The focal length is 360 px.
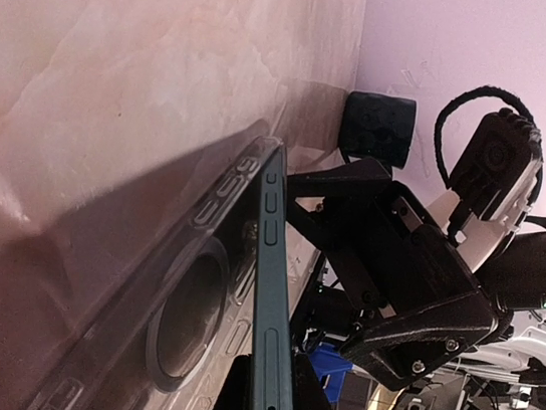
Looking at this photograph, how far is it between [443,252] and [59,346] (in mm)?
181

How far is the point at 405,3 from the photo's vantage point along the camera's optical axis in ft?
1.543

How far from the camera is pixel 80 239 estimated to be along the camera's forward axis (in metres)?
0.062

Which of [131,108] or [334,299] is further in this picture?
[334,299]

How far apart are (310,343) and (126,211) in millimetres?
458

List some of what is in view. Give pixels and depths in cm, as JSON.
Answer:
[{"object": "phone case", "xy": [103, 368], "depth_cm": 7.0}]

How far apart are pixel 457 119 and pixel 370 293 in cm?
44.2

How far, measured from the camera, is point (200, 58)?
0.087 meters

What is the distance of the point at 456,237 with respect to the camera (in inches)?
7.45

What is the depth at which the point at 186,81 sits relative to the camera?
84mm

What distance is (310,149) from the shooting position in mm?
267

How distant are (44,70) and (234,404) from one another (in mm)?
74

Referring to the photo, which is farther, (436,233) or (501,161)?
(436,233)

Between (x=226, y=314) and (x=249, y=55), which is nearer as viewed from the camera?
(x=249, y=55)

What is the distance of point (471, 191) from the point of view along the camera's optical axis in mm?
163

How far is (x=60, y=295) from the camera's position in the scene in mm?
59

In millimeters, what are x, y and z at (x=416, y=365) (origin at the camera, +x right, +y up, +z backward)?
(71, -80, -154)

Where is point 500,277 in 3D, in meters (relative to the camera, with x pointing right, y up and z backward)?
(0.161, -0.053, -0.213)
